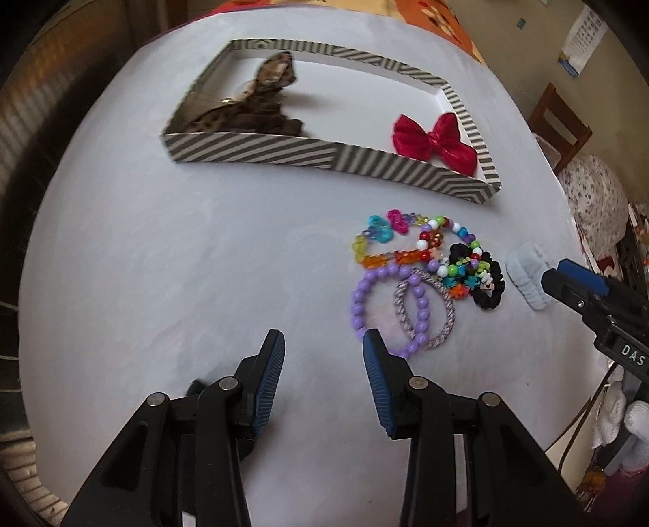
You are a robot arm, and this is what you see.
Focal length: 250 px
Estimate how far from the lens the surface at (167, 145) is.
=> I'd say 16 centimetres.
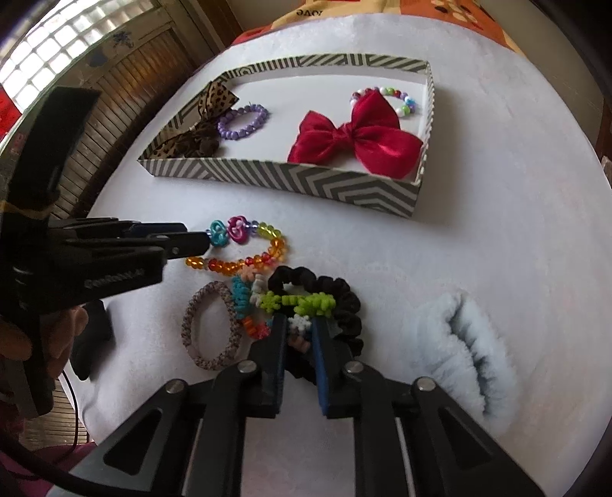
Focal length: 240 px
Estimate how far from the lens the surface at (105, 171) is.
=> I'd say 40 centimetres.
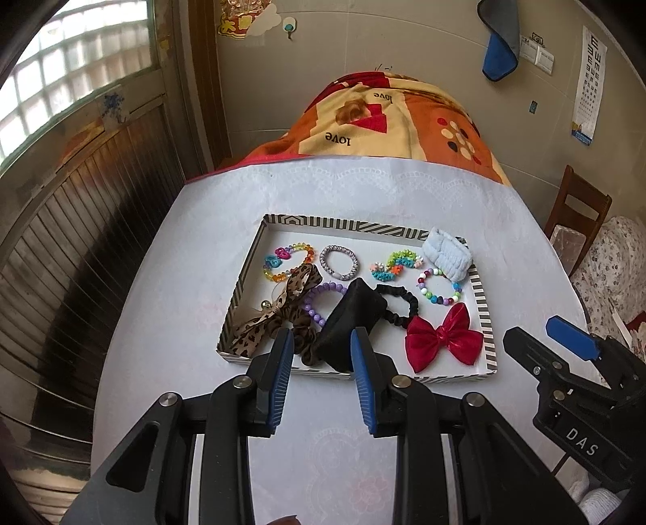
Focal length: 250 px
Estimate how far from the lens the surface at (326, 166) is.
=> I'd say 43 centimetres.
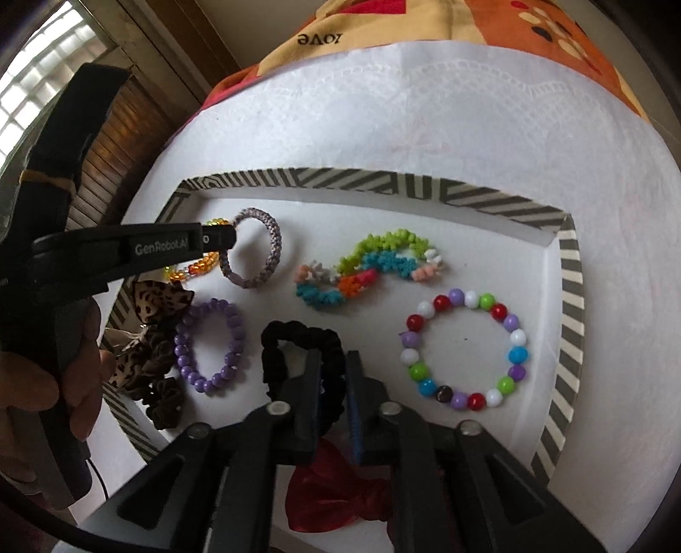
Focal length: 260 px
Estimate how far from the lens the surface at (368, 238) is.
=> I'd say 16 centimetres.
